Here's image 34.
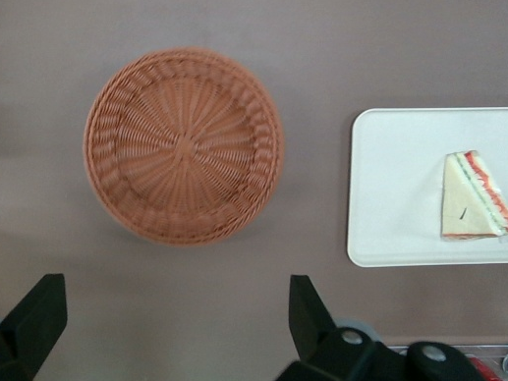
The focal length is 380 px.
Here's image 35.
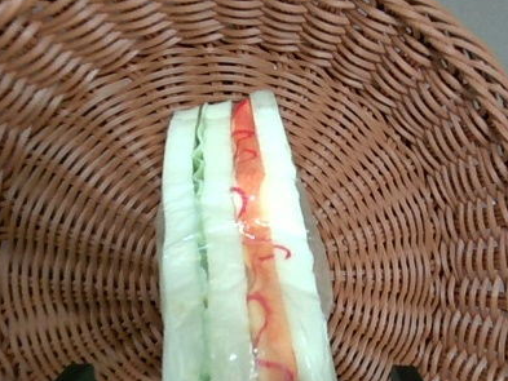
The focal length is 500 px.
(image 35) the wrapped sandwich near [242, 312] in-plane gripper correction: 0.0 cm to the left; 2.5 cm up.
